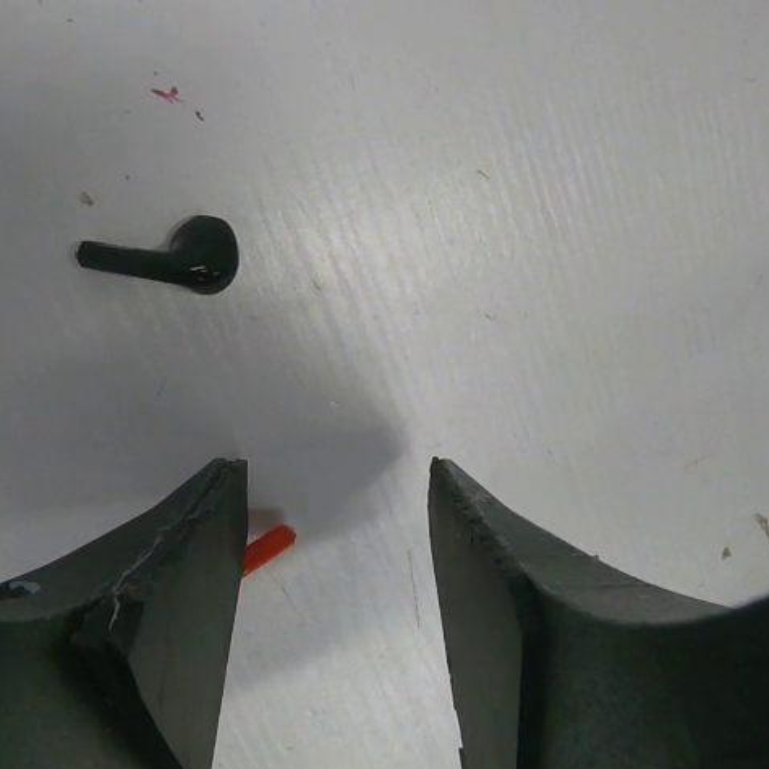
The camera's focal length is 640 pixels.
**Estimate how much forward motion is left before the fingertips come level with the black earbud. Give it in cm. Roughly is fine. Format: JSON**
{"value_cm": 2}

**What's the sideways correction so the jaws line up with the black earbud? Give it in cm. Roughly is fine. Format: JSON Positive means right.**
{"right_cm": -3}

